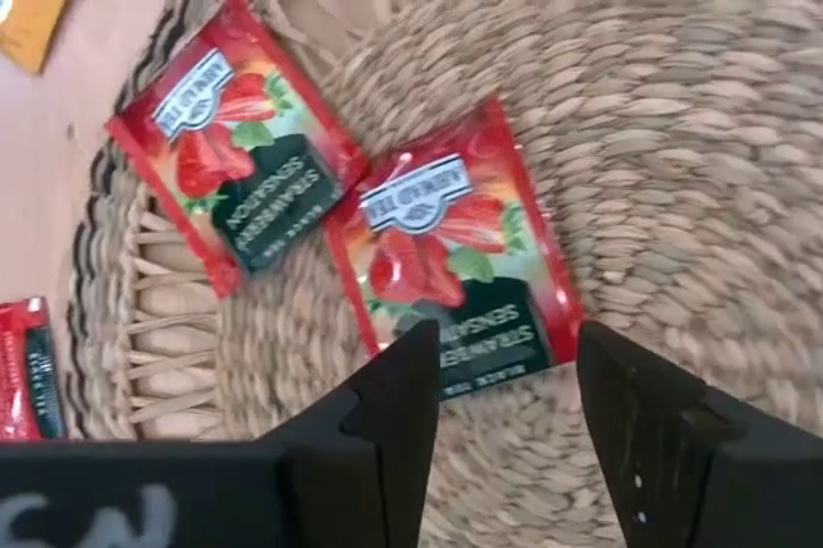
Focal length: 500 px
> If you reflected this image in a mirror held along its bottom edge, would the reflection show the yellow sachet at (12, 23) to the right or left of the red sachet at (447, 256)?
Left
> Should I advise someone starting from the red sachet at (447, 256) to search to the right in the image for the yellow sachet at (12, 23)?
No
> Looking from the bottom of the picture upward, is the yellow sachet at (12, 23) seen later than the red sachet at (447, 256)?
Yes
